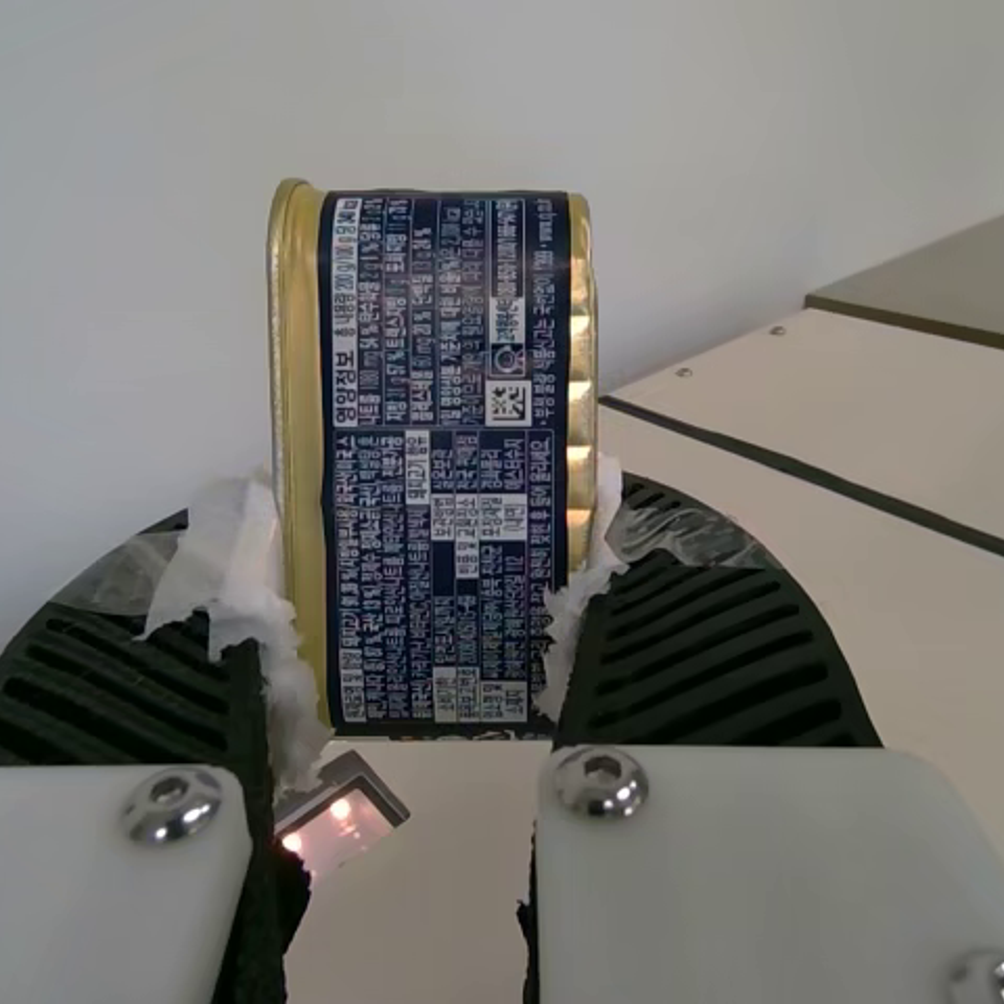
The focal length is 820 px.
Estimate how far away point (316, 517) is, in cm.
11.4
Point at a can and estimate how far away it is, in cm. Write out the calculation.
Pixel: (452, 461)
Endpoints: (432, 192), (444, 738)
Apparent span = √((444 - 432)² + (738 - 192)²) = 546 px
Physical span ≈ 7.7 cm
Depth = focal length · physical span / apparent span = 820 · 7.7 / 546 = 11.6 cm
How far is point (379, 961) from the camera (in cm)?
30.3
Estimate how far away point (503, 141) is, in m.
0.60
